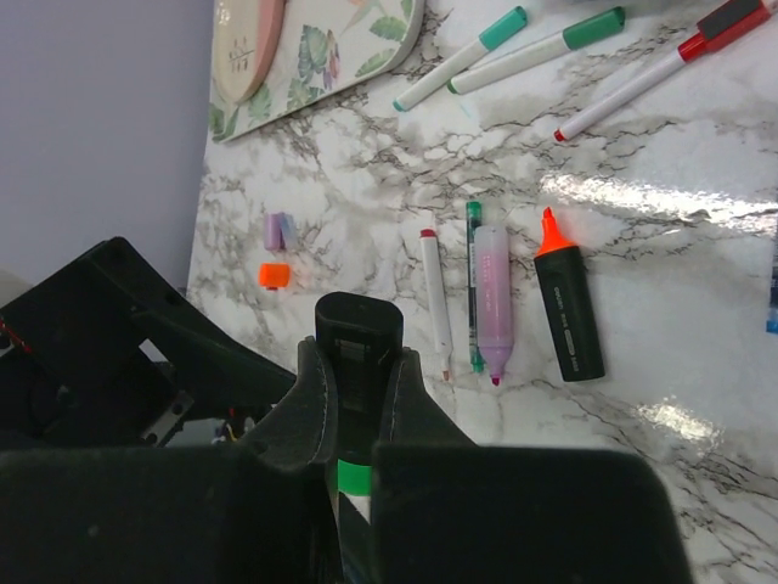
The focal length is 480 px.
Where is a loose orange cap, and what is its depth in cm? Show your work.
Position in the image: (274, 276)
Endpoints: (259, 276), (289, 276)
Apparent span = 289 - 259 = 30 px
Physical span ~ 3.3 cm
Distance = focal length * physical span / apparent span = 480 * 3.3 / 30 = 52.8 cm
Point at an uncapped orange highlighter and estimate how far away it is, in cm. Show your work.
Position in the image: (567, 310)
Endpoints: (546, 209), (586, 380)
Apparent span = sqrt((586 - 546)**2 + (380 - 209)**2) = 176 px
Physical span ~ 9.9 cm
Distance = focal length * physical span / apparent span = 480 * 9.9 / 176 = 27.0 cm
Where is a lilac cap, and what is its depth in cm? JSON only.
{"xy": [276, 230], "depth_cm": 54.0}
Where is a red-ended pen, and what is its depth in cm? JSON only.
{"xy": [643, 79], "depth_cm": 24.0}
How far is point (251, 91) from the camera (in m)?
0.596
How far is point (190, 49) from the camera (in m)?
0.730
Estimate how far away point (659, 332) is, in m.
0.239
